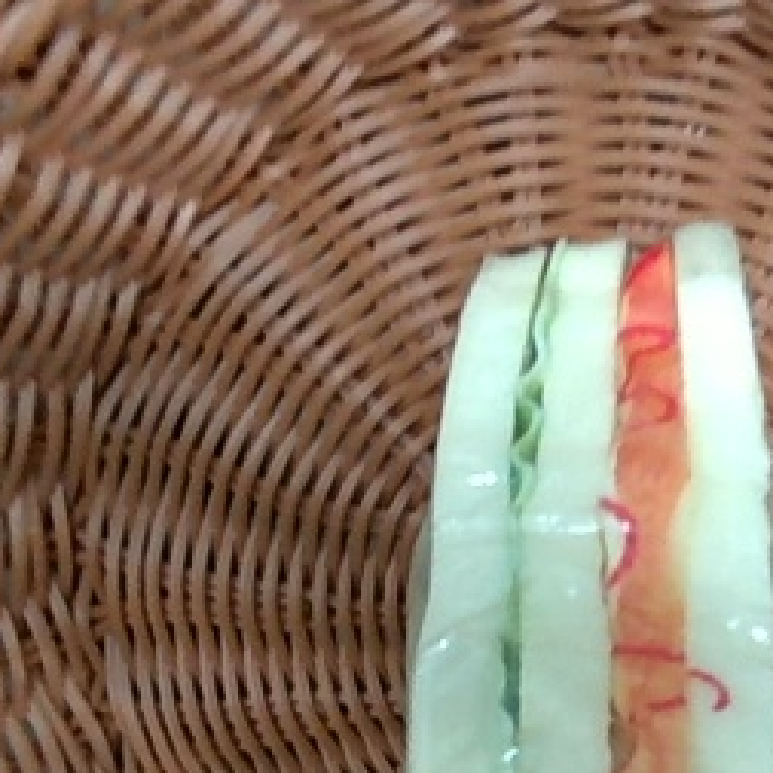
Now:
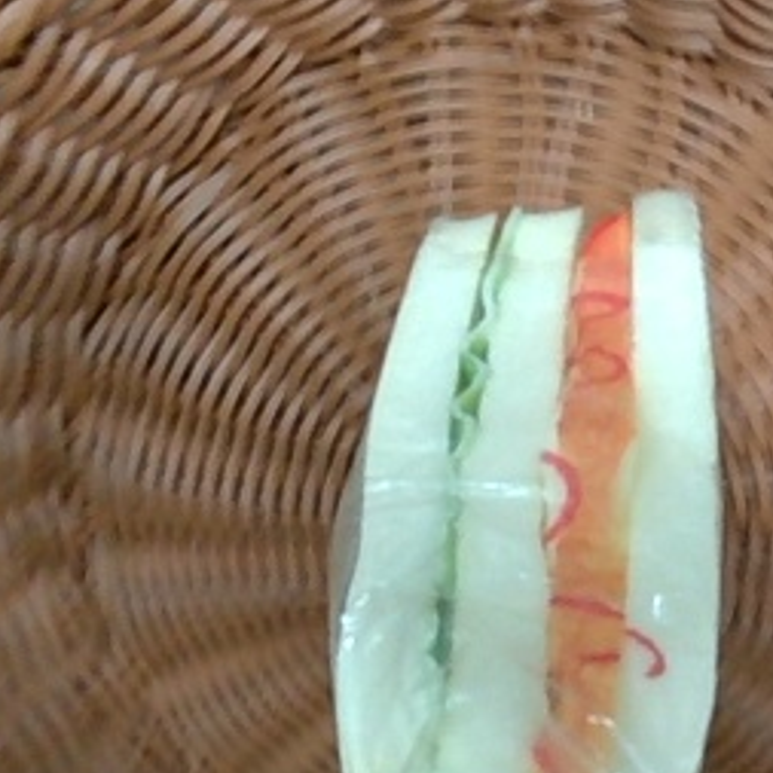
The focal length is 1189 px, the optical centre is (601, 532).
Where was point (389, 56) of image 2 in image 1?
[463, 71]
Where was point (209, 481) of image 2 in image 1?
[247, 571]
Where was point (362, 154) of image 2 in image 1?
[430, 185]
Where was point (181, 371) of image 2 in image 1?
[214, 441]
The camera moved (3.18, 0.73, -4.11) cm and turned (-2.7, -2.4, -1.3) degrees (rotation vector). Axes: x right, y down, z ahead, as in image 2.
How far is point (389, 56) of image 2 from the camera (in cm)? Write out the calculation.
Same point in image 1: (463, 71)
Lens distortion: small
Corrected for the turn = (463, 71) rotated by (2.7, 2.4, 1.3) degrees = (522, 5)
Disparity in x = 522 − 389 = 133 px
Pixels from centre = 522 − 601 = -79 px
Depth = (focal length × move right − pixels from centre × move ahead) ÷ disparity = (1189 × 3.18 − (-79) × (-4.11)) ÷ 133 = (3781.02 − 324.69) ÷ 133 = 3456.33 ÷ 133 = 26.0 cm
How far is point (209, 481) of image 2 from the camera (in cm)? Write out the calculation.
Same point in image 1: (247, 571)
Lens distortion: small
Corrected for the turn = (247, 571) rotated by (2.7, 2.4, 1.3) degrees = (301, 507)
Disparity in x = 301 − 209 = 92 px
Pixels from centre = 301 − 601 = -300 px
Depth = (focal length × move right − pixels from centre × move ahead) ÷ disparity = (1189 × 3.18 − (-300) × (-4.11)) ÷ 92 = (3781.02 − 1233) ÷ 92 = 2548.02 ÷ 92 = 27.7 cm
